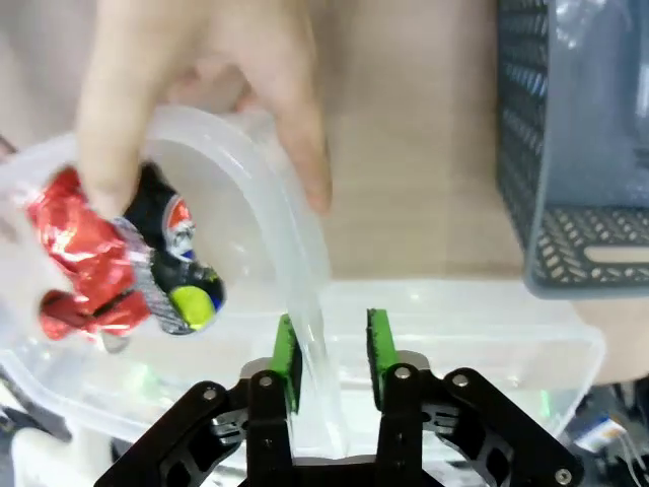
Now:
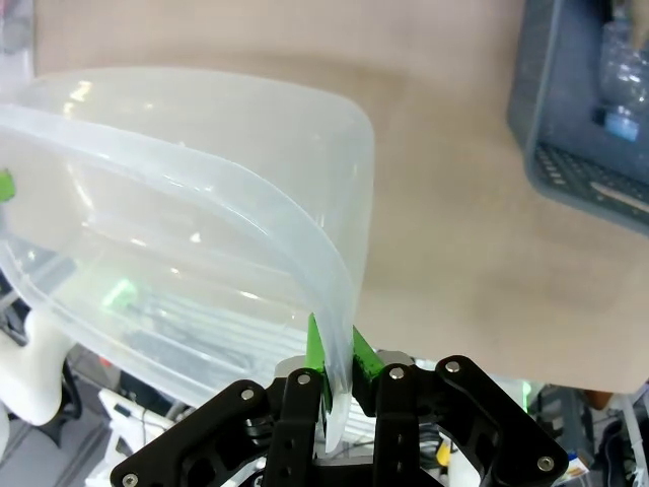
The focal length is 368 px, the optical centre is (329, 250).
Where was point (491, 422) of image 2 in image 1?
on the gripper
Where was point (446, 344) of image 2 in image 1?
hidden
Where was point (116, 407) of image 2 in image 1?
hidden
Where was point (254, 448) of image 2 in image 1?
on the gripper
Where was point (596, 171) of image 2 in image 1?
[589, 220]
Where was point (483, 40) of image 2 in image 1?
[461, 108]
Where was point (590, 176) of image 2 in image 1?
[584, 234]
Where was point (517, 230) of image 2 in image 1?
[518, 279]
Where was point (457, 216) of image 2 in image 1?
[459, 279]
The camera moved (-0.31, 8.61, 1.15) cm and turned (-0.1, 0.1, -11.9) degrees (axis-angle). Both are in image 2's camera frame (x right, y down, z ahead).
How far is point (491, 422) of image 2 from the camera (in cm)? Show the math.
Match in image 1: it moves with the camera, so can't triangulate
Estimated depth ≈ 8.6 cm
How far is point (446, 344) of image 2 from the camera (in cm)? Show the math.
Match in image 1: hidden, so can't triangulate
Estimated depth ≈ 40.8 cm
